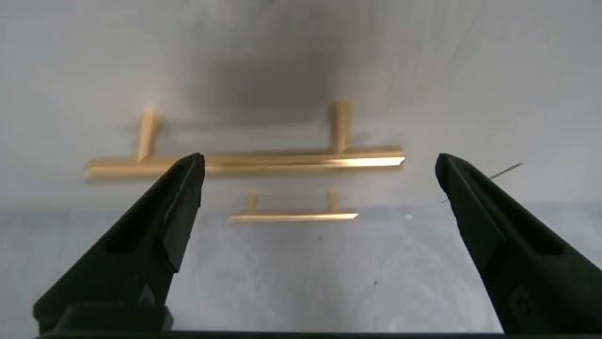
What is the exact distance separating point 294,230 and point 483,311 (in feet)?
1.101

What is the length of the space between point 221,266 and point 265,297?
100mm

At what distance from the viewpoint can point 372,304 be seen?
0.516 meters

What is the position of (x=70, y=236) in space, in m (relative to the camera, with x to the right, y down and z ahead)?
(-0.479, 0.137, 0.624)

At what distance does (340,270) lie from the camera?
539mm

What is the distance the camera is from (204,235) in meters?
0.589

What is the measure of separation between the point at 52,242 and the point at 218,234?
36.0 cm

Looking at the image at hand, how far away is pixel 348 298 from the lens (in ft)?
1.718

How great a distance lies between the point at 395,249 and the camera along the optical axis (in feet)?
1.767

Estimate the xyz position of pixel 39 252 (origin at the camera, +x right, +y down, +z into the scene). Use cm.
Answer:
(-54.2, 16.9, 62.3)

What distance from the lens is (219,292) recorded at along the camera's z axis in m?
0.554

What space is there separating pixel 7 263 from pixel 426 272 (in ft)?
2.702

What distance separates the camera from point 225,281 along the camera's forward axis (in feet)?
1.833

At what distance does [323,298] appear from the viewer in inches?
20.83

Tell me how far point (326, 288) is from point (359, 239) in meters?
0.103

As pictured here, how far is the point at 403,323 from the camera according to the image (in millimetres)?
502

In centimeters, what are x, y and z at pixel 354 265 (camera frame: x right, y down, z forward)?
(9.0, 16.6, 53.9)

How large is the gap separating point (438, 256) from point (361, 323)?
173mm
